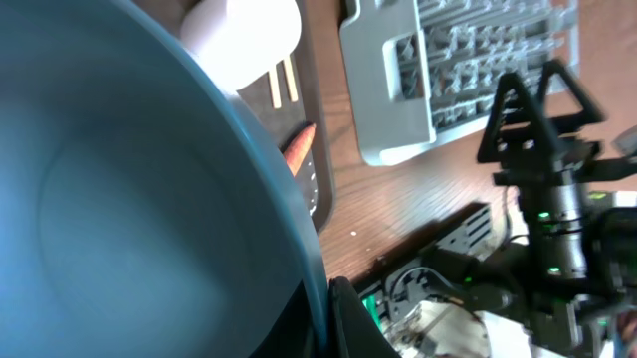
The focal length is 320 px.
the surface at (418, 64) or the surface at (373, 196) in front:
the surface at (418, 64)
the surface at (445, 190) camera depth:
52.9 centimetres
camera-to-surface at (589, 22) distance:
66.1 centimetres
distance the surface at (445, 190) to the surface at (564, 119):
21.8 centimetres
sensor-to-surface at (332, 126) distance:
37.7 centimetres
distance from camera to the surface at (280, 135):
33.0 centimetres
